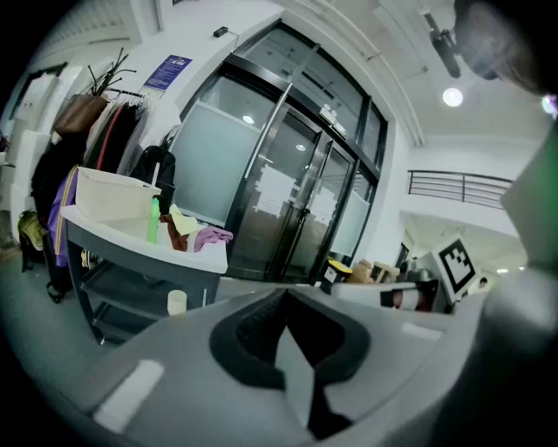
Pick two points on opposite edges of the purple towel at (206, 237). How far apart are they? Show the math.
Actual size ≈ 17.8 cm
Opposite edges: (194, 241), (229, 231)
Size in the image = √((229 - 194)² + (241 - 231)²) = 36 px
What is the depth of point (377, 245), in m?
2.584
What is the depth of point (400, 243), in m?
3.481
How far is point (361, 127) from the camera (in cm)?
220.1
